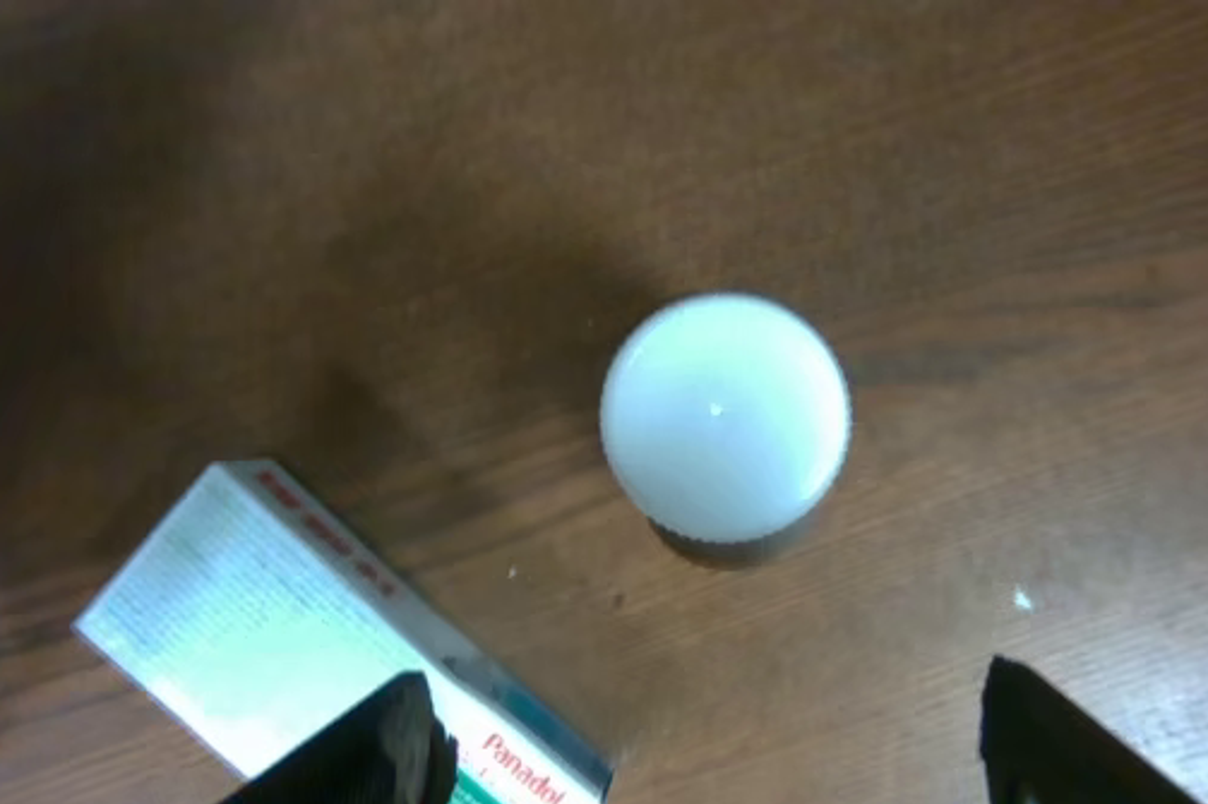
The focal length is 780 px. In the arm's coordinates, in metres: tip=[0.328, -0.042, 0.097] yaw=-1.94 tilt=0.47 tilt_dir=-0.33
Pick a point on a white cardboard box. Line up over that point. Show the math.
White cardboard box: pixel (255, 620)
Spot straight below the gripper: (688, 583)
Offset right in the picture ≈ -0.100 m
Offset up in the picture ≈ -0.005 m
Picture right, in the arm's axes = (cos(yaw), sin(yaw)) = (cos(-1.94), sin(-1.94)) = (-0.361, -0.933)
Picture up, in the arm's axes = (-sin(yaw), cos(yaw)) = (0.933, -0.361)
Move = offset right · picture right + offset up · picture up = -0.100 · (-0.361, -0.933) + (-0.005) · (0.933, -0.361) = (0.031, 0.095) m
New position = tip + move = (0.328, -0.042) + (0.031, 0.095) = (0.359, 0.053) m
Distance to move = √(0.031² + 0.095²) = 0.100 m
Already lined up (within 0.02 m)? 0.100 ≥ 0.02, so no
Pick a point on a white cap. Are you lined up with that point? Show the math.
White cap: pixel (724, 406)
Spot straight below the gripper: (688, 583)
Offset right in the picture ≈ 0.006 m
Offset up in the picture ≈ 0.038 m
Picture right, in the arm's axes = (cos(yaw), sin(yaw)) = (cos(-1.94), sin(-1.94)) = (-0.361, -0.933)
Picture up, in the arm's axes = (-sin(yaw), cos(yaw)) = (0.933, -0.361)
Move = offset right · picture right + offset up · picture up = 0.006 · (-0.361, -0.933) + 0.038 · (0.933, -0.361) = (0.033, -0.019) m
New position = tip + move = (0.328, -0.042) + (0.033, -0.019) = (0.361, -0.061) m
Distance to move = √(0.033² + (-0.019)²) = 0.038 m
Lined up (within 0.02 m)? 0.038 ≥ 0.02, so no
